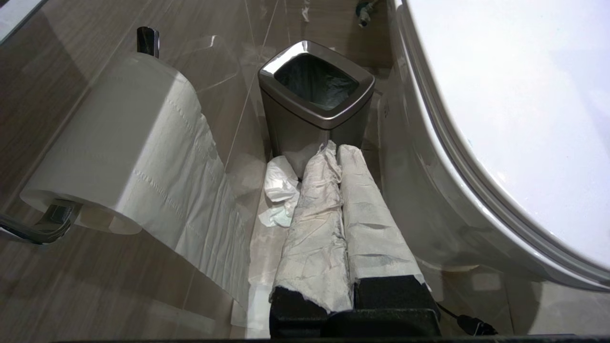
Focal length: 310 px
**Question:** Distance of the wall roll seen at (110, 142) from the lens? Give it in inches. Digits only.
**Answer:** 6.9

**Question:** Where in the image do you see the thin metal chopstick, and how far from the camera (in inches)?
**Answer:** No thin metal chopstick visible.

